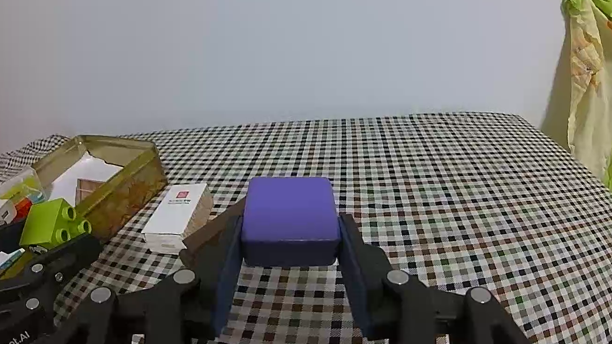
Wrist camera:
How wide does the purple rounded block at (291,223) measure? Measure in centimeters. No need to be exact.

Around 4 centimeters

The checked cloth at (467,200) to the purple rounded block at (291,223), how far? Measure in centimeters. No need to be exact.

Around 25 centimeters

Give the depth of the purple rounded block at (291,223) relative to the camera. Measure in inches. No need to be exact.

Around 4 inches

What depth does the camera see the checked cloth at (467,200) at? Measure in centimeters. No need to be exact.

Around 27 centimeters

